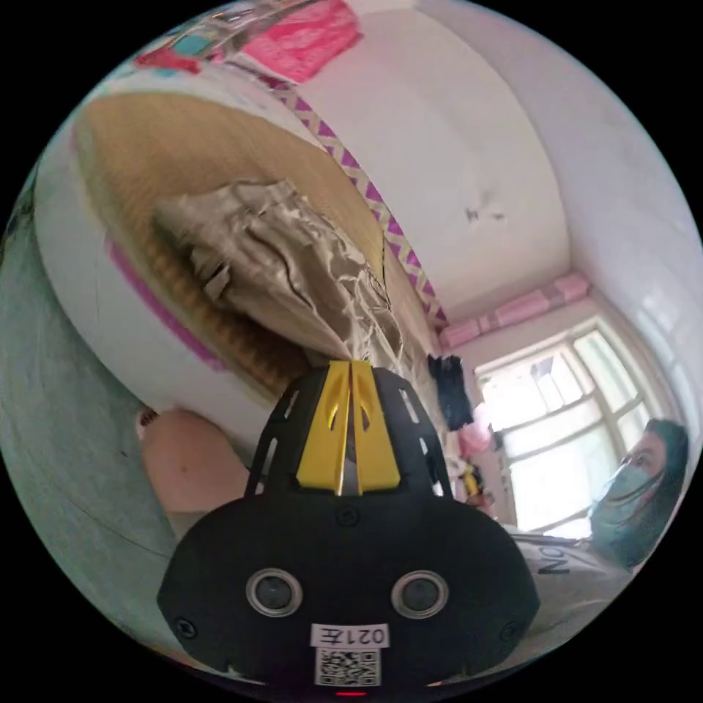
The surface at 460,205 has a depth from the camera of two hundred eight centimetres.
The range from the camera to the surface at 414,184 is two hundred one centimetres.
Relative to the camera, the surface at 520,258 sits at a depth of two hundred forty-one centimetres.
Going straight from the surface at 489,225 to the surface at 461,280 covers ninety-six centimetres.
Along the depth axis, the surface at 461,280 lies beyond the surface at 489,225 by seventy centimetres.
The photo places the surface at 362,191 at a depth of two hundred thirteen centimetres.
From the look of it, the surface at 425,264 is two hundred eighty-one centimetres from the camera.
